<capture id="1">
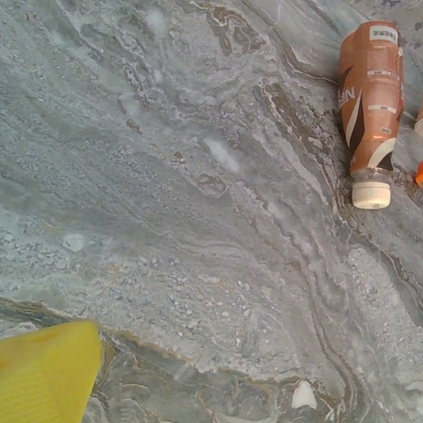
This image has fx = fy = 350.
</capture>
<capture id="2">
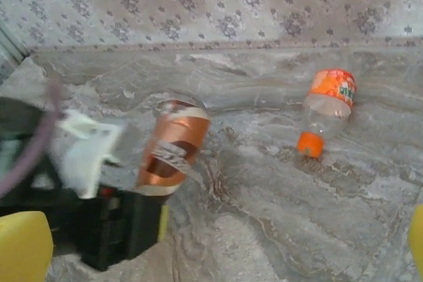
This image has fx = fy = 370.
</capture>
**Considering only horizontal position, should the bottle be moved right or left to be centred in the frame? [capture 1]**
left

